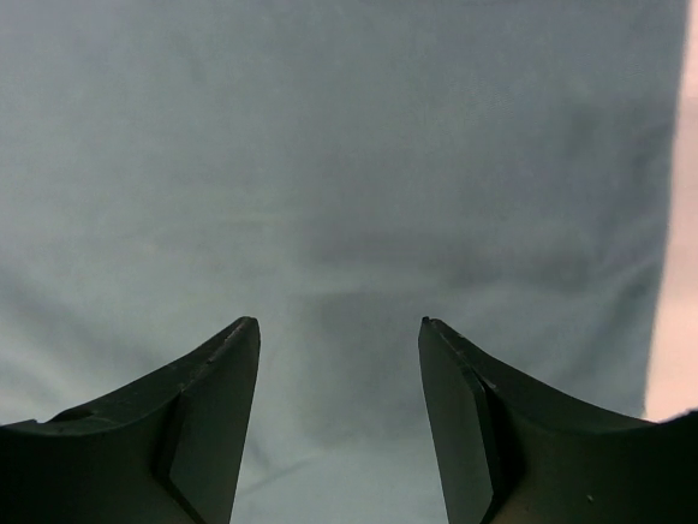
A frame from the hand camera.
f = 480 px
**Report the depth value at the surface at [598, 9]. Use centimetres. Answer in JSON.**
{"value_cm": 13.6}

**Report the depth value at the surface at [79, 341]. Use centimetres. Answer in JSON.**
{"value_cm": 19.3}

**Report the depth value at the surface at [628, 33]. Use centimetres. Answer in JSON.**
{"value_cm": 13.7}

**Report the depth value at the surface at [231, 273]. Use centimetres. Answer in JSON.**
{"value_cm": 17.6}

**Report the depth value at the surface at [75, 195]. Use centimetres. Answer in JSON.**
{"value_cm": 17.0}

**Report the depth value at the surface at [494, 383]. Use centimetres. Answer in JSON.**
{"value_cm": 9.0}

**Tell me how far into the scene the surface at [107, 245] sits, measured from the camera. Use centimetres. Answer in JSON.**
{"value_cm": 17.6}

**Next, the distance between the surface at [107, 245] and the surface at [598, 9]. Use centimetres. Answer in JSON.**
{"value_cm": 18.1}

